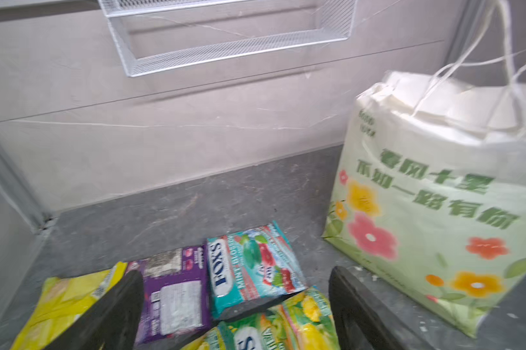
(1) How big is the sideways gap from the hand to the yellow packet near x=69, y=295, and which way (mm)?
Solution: left 243
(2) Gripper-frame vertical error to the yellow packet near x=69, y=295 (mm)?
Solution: down 223
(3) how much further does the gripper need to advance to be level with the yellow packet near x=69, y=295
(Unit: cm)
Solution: 14.3
